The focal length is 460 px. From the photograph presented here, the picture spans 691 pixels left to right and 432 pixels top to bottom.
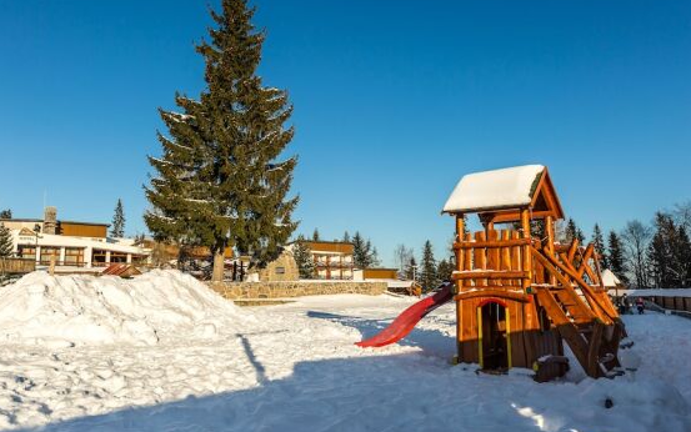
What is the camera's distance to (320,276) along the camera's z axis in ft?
222

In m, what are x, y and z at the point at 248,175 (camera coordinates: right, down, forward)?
(-5.62, -2.35, 26.79)

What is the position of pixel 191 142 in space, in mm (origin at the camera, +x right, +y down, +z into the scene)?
(-8985, -4281, 27213)

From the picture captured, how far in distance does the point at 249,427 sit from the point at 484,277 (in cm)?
559

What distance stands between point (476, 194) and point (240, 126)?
67.4ft

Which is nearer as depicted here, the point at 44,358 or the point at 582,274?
the point at 44,358

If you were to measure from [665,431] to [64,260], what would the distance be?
51.5m

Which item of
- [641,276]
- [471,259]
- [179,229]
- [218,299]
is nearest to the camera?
[471,259]

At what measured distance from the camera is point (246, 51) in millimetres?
29429

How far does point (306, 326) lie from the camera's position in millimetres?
15197

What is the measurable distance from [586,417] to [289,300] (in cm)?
2416

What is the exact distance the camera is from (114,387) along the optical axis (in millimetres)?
6603

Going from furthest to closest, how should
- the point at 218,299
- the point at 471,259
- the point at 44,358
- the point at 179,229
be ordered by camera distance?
1. the point at 179,229
2. the point at 218,299
3. the point at 471,259
4. the point at 44,358

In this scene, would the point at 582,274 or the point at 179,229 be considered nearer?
the point at 582,274

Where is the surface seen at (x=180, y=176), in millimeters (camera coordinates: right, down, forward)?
(-9710, -2322, 27414)

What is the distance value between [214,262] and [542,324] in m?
21.4

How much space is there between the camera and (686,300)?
25134mm

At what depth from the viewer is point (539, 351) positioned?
28.0 feet

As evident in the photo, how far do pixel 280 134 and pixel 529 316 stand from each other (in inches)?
878

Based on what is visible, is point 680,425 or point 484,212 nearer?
point 680,425

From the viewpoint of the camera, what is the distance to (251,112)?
28.1 m

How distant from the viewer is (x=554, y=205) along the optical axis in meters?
11.0

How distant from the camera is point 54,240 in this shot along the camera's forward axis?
46.0 m
